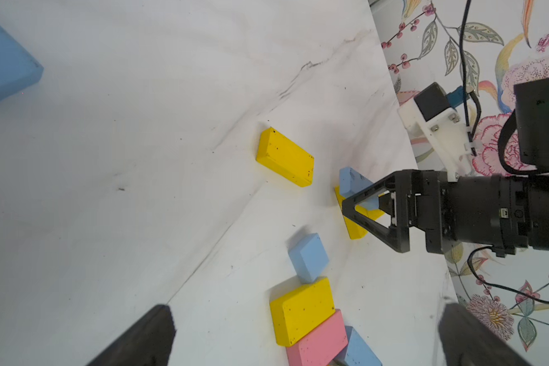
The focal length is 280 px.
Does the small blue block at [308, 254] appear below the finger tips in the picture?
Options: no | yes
no
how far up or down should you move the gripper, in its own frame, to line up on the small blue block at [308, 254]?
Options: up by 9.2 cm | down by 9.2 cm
down by 9.2 cm
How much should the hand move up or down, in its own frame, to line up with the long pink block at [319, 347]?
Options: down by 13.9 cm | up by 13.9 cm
down by 13.9 cm
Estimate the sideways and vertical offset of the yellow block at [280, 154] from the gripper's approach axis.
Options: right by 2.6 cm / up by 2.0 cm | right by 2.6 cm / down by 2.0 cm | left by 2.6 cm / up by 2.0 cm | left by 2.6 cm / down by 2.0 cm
left by 2.6 cm / down by 2.0 cm
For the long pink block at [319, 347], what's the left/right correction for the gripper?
right by 0.8 cm
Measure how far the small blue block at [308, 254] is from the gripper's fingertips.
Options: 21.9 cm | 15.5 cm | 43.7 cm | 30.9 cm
15.5 cm
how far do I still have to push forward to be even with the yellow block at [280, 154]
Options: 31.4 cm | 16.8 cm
16.8 cm
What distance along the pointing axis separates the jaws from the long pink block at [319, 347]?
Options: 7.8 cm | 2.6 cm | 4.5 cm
7.8 cm
